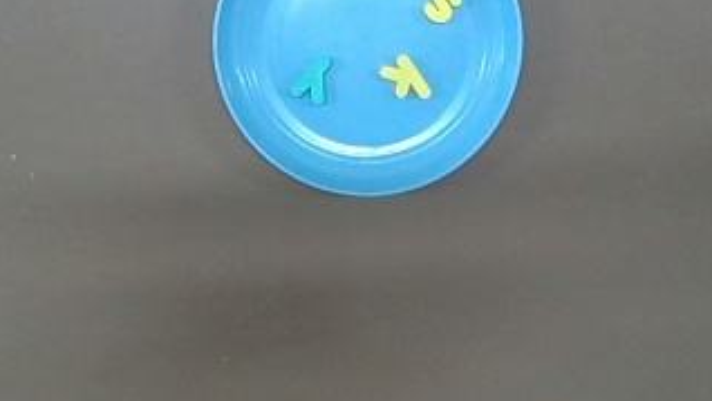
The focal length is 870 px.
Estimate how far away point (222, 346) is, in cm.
60.4
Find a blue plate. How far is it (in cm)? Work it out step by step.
Pixel: (368, 12)
Edges: (213, 41), (520, 41)
Apparent size = 520 - 213 = 307 px
Real size ≈ 19.6 cm
Distance from the camera = focal length × real size / apparent size = 870 × 19.6 / 307 = 55.5 cm
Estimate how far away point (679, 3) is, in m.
0.574
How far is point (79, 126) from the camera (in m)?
0.585
